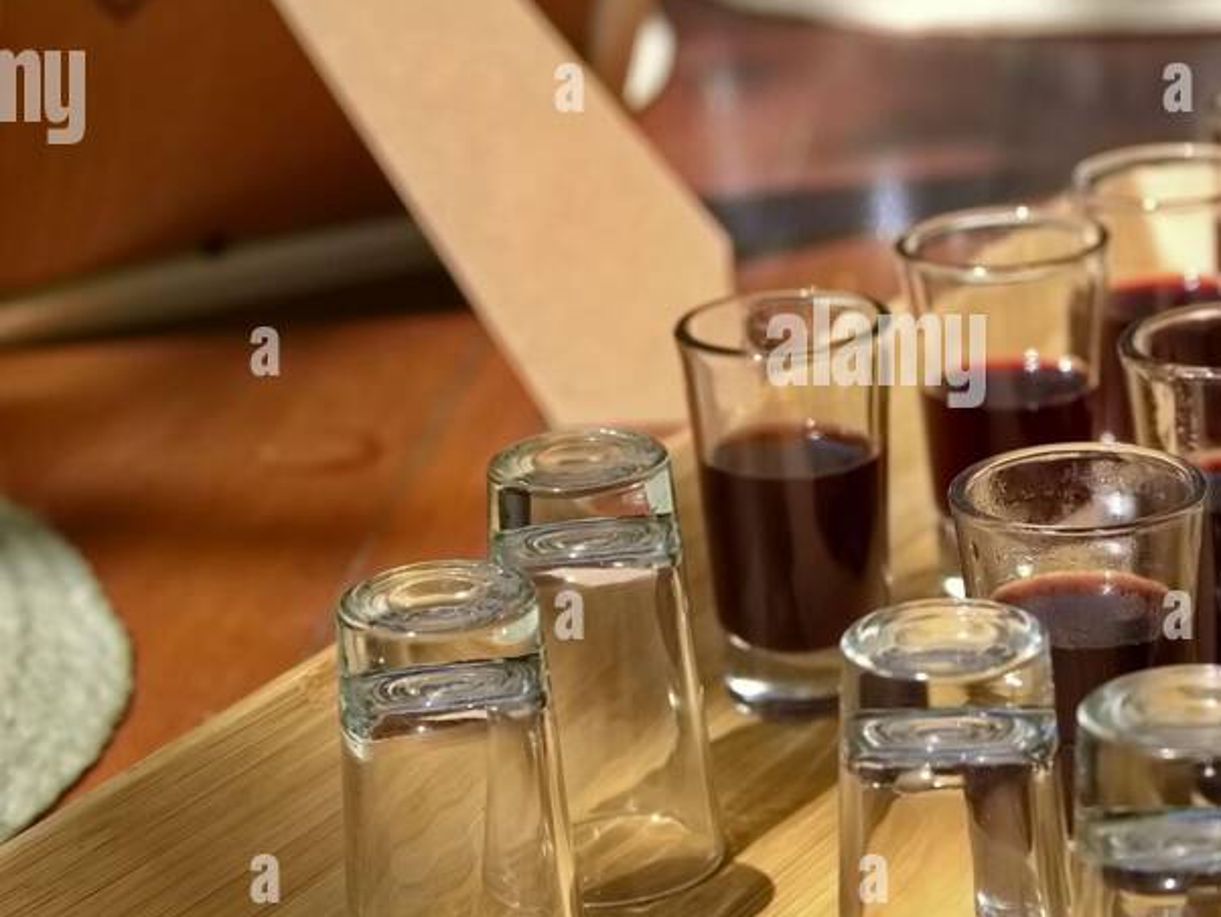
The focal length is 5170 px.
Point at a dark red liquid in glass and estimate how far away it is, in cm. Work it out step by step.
Pixel: (794, 534)
Opposite edges: (789, 429), (796, 652)
Apparent span = sqrt((796 - 789)^2 + (652 - 429)^2) = 223 px
Physical span ≈ 4.2 cm
Depth = focal length * physical span / apparent span = 5170 * 4.2 / 223 = 97.4 cm
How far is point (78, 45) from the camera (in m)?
1.188
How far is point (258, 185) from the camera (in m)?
1.306
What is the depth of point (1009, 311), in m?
1.018
